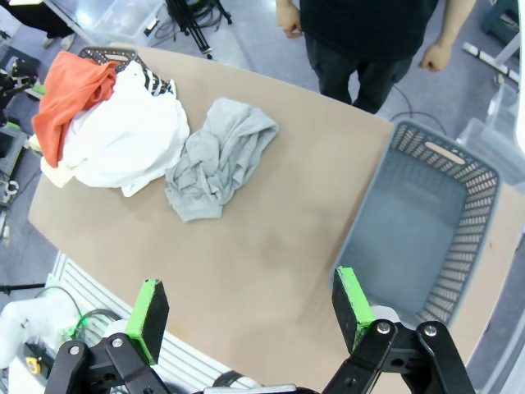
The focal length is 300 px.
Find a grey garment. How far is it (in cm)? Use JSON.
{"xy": [221, 155], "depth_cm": 55.7}
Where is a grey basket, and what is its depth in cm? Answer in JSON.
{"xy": [413, 246], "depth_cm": 52.3}
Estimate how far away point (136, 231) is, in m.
0.63
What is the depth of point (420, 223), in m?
0.53
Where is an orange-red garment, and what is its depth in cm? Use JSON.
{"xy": [77, 84], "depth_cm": 48.5}
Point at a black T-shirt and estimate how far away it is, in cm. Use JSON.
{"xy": [363, 29], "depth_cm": 58.0}
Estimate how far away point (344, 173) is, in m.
0.56
